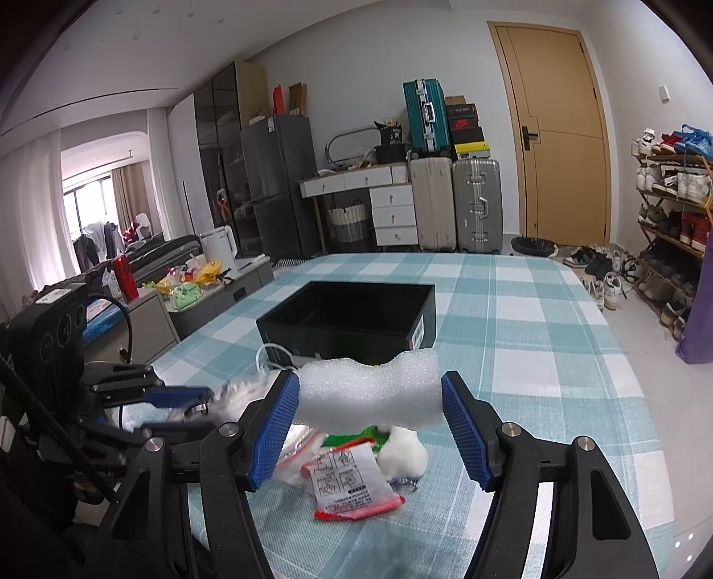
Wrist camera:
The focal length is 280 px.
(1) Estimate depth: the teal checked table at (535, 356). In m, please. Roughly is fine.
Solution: 0.28 meters
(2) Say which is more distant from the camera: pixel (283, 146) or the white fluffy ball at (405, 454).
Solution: pixel (283, 146)
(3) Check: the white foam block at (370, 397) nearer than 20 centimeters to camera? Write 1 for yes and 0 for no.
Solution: 1
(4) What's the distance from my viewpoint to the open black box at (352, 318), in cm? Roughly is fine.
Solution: 38 centimeters
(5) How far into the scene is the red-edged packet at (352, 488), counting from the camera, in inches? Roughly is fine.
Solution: 6 inches
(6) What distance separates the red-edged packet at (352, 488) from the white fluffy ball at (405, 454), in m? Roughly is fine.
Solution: 0.05 meters
